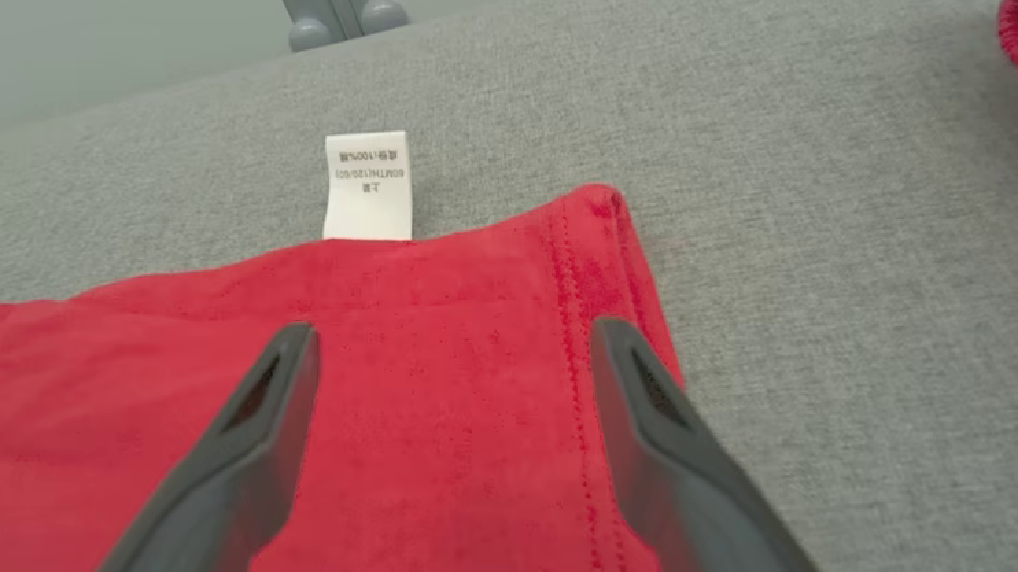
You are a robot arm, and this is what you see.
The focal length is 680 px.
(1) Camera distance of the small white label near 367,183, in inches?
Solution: 7.7 in
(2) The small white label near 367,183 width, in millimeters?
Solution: 25 mm
